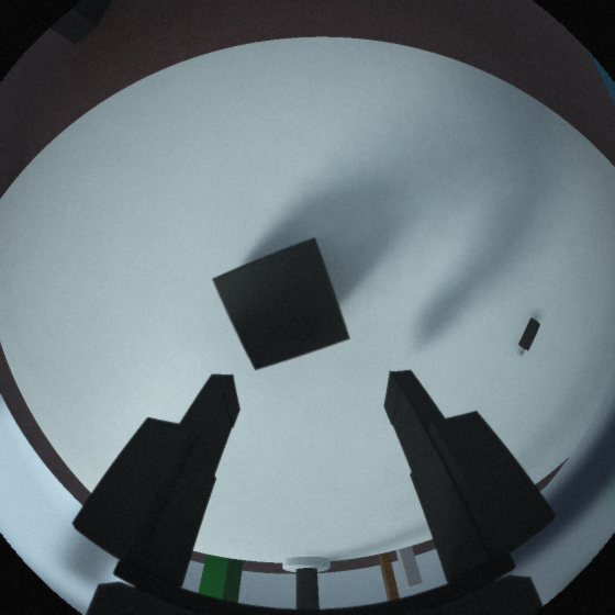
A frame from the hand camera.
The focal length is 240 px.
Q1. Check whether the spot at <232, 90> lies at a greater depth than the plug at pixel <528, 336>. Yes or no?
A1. No.

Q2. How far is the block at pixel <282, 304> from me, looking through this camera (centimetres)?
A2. Somewhere near 8.4 centimetres.

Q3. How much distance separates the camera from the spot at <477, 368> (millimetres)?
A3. I'd estimate 143 millimetres.

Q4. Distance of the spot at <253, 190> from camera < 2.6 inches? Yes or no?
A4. No.

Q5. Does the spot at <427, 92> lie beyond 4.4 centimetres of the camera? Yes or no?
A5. Yes.

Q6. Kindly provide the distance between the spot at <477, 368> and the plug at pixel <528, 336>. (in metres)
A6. Around 0.057 metres.

